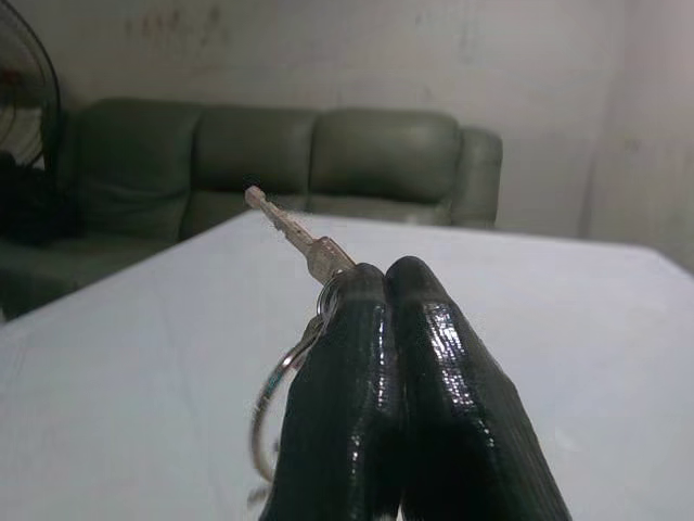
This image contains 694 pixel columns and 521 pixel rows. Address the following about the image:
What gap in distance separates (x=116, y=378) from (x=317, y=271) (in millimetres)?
279

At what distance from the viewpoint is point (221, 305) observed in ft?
1.485

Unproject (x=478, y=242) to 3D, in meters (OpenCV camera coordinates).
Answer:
(0.264, -0.026, 0.862)

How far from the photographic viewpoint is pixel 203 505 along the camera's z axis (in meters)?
0.225

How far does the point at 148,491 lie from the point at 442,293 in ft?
0.744

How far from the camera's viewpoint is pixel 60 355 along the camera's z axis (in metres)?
0.346

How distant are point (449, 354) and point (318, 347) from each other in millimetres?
20

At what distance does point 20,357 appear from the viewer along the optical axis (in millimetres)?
341

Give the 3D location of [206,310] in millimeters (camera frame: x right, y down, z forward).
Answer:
(-140, 56, 440)

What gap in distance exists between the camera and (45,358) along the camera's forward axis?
13.44 inches

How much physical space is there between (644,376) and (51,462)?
0.436 metres

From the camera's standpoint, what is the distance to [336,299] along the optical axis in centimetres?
8.1

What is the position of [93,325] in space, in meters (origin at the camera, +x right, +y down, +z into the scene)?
(-0.230, 0.063, 0.398)

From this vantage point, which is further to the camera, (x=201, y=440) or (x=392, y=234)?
(x=392, y=234)

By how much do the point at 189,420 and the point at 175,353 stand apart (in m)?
0.090

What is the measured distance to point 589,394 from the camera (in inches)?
13.26

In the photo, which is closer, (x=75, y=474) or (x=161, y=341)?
(x=75, y=474)

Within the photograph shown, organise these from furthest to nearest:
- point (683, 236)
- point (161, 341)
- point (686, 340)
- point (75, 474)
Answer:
point (683, 236) → point (686, 340) → point (161, 341) → point (75, 474)

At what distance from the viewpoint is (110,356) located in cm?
35.1

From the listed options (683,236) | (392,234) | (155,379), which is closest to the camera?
(155,379)

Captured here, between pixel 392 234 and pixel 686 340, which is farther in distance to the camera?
pixel 392 234

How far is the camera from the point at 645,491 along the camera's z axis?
25.0 centimetres

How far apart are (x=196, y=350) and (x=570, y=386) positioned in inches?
12.08
